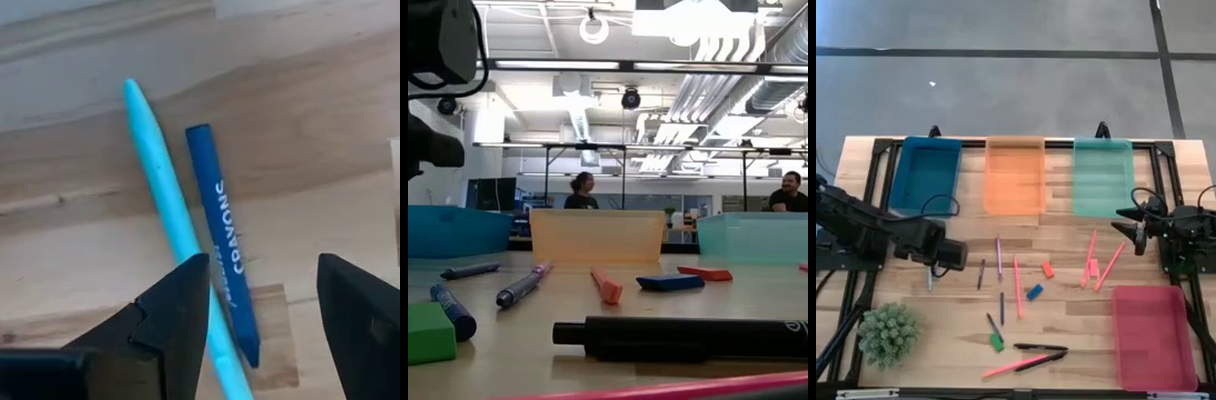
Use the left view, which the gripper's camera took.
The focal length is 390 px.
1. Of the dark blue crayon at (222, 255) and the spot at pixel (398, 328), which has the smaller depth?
the spot at pixel (398, 328)
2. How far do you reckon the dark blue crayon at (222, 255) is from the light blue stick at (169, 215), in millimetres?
23 mm
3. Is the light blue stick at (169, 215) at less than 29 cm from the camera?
yes
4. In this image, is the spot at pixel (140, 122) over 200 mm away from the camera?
no
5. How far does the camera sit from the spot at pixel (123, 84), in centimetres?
12.8 cm
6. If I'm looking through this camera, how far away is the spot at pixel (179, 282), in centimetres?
8.5 cm
